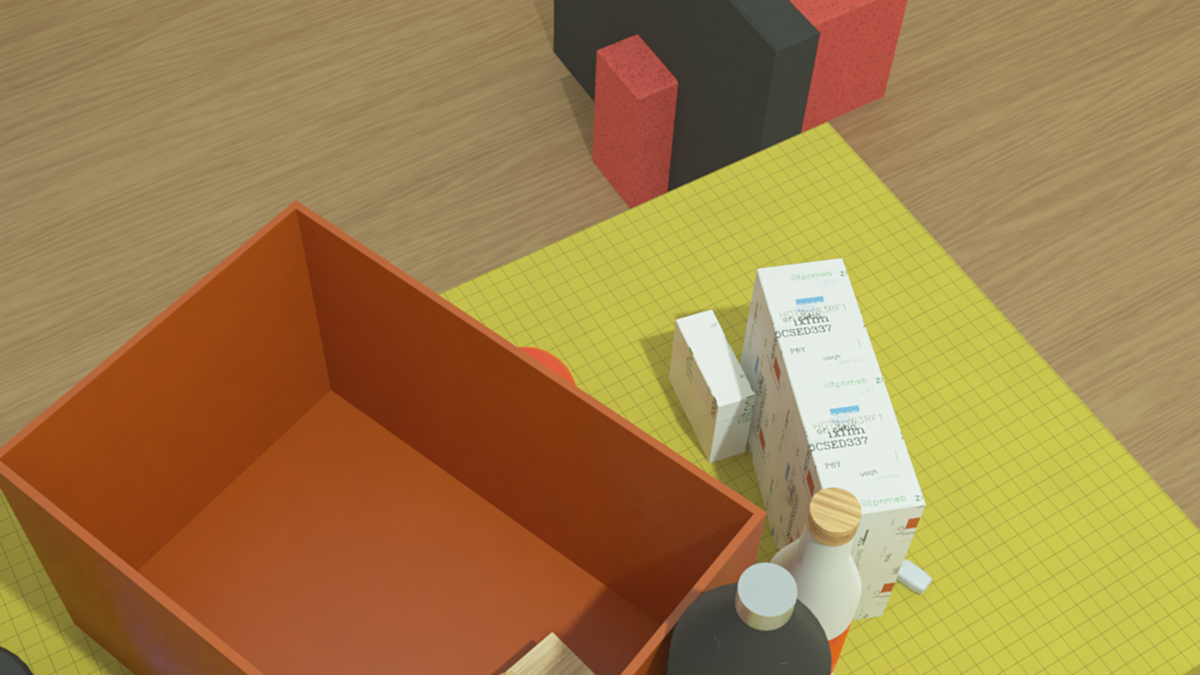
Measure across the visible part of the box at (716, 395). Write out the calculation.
Real span: about 11.2 cm
Edge pixels: (679, 319), (743, 451)
Span in pixels = sqrt((743 - 679)^2 + (451 - 319)^2) = 147 px
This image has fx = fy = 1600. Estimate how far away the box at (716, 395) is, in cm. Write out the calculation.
Depth = focal length * real span / span in pixels = 1600 * 11.2 / 147 = 121.9 cm
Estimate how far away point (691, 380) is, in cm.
119.6
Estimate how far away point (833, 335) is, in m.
1.086
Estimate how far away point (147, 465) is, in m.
1.079
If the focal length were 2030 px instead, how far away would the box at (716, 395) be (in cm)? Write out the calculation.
Depth = focal length * real span / span in pixels = 2030 * 11.2 / 147 = 154.7 cm
